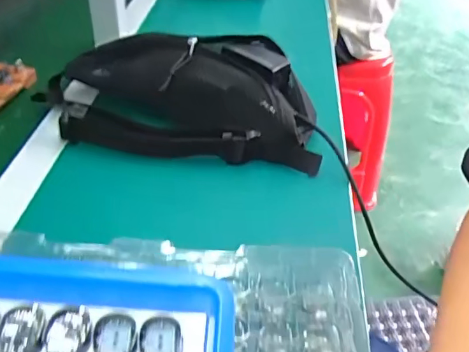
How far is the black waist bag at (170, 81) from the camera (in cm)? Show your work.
Opposite edges: (30, 98), (310, 132)
Actual size: about 31.3 cm
Size in the image = sqrt((310 - 30)^2 + (132 - 98)^2) = 282 px
Focal length: about 470 px
Distance from the camera = focal length * actual size / size in the image = 470 * 31.3 / 282 = 52.2 cm
